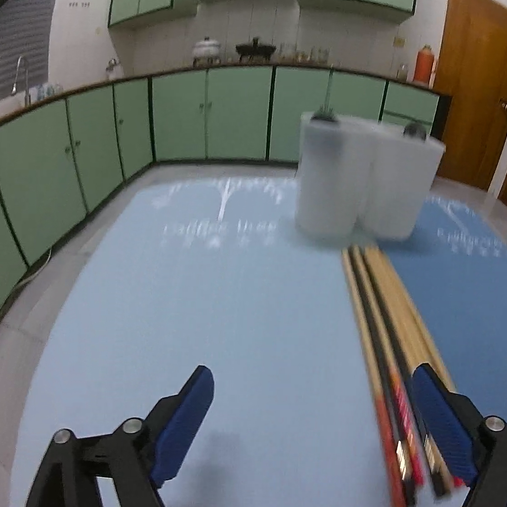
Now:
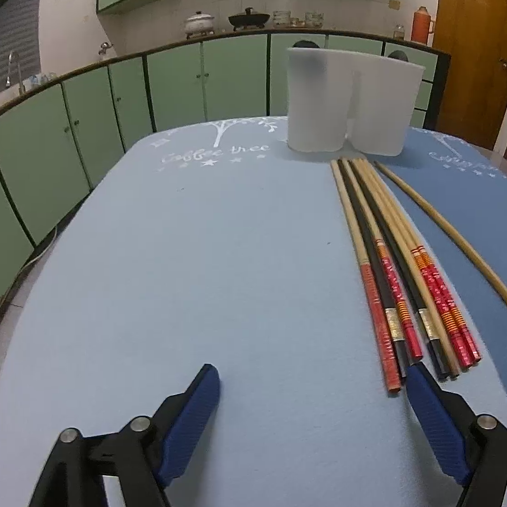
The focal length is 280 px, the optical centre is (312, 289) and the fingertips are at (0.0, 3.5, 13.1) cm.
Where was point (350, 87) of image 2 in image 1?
[366, 170]
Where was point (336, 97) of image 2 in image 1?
[351, 180]
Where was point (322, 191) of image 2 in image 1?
[333, 286]
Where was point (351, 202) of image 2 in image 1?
[363, 305]
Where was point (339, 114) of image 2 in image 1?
[353, 196]
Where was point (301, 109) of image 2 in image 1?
[314, 189]
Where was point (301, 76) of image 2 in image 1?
[317, 156]
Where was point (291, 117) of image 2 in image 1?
[303, 194]
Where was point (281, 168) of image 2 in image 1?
[289, 257]
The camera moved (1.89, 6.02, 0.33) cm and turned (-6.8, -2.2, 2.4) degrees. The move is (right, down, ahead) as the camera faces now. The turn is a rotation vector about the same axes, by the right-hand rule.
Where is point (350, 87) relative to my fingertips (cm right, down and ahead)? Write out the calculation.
Match in image 1: (366, 170)
Lens distortion: too large to triangulate
Depth by eye ≈ 23.4 cm
Right of the camera ≈ 3.9 cm
Down from the camera ≈ -21.2 cm
From the fingertips = (right, down, depth) - fingertips = (3.9, -21.2, 23.4) - (0.0, 3.5, 13.1) = (3.9, -24.7, 10.3) cm
Would closing now pinch that exact spot? no
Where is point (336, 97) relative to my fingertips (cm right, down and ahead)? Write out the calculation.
Match in image 1: (351, 180)
Lens distortion: too large to triangulate
Depth by eye ≈ 24.0 cm
Right of the camera ≈ 2.5 cm
Down from the camera ≈ -20.0 cm
From the fingertips = (right, down, depth) - fingertips = (2.5, -20.0, 24.0) - (0.0, 3.5, 13.1) = (2.5, -23.5, 10.9) cm
Would closing now pinch that exact spot? no
